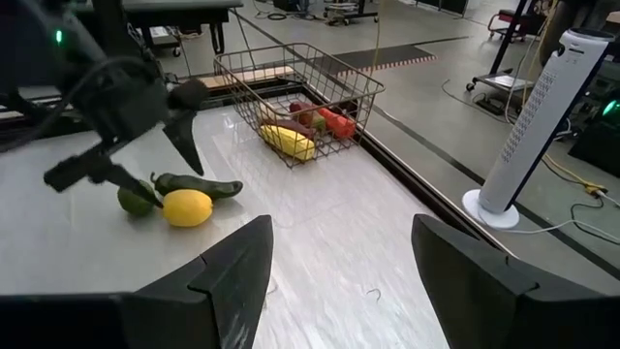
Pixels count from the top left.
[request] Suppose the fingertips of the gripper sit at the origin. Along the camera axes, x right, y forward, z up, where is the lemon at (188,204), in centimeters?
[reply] (-18.0, 31.1, -2.0)
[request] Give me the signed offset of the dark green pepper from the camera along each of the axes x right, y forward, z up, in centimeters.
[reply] (-21.0, 45.8, -1.0)
